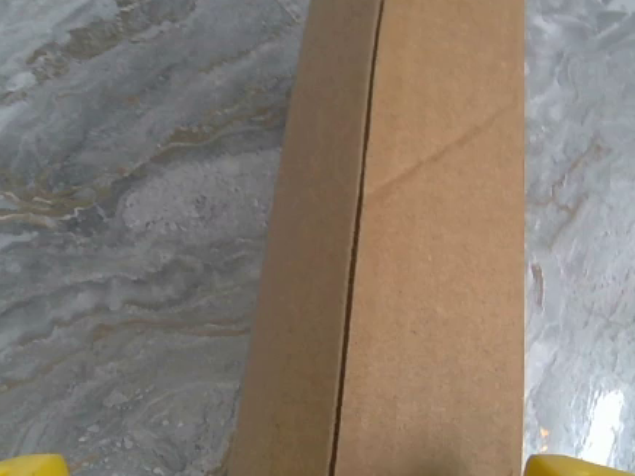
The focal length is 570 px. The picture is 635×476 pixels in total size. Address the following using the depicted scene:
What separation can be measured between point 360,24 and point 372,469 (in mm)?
99

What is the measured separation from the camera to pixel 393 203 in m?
0.112

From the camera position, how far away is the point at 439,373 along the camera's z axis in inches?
4.01

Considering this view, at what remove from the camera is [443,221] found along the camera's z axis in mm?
115

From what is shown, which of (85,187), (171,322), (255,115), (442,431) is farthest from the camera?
(255,115)

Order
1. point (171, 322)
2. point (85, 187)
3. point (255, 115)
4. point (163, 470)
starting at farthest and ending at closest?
point (255, 115) > point (85, 187) > point (171, 322) > point (163, 470)

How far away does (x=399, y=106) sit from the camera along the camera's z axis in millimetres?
122

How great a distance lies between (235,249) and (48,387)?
0.112m

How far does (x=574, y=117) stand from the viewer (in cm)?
36.3

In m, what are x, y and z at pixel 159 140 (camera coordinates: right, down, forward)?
(-0.089, -0.055, 0.321)

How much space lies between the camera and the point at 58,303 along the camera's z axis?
0.894 feet

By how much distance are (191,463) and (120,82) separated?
22.1 cm

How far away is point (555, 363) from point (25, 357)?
258 mm

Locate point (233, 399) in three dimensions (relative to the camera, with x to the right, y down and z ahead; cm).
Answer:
(-3.9, 7.5, 26.2)

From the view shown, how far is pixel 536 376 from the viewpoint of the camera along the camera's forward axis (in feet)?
0.932

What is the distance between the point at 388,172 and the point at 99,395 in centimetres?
20.0

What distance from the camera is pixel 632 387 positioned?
287mm

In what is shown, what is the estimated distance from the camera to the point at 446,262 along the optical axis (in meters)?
0.111

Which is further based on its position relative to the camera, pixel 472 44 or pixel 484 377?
pixel 472 44

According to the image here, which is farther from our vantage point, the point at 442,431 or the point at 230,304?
the point at 230,304

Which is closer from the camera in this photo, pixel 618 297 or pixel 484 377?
pixel 484 377

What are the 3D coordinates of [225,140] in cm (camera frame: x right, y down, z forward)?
(-5.3, -5.5, 32.6)

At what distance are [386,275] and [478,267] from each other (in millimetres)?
20
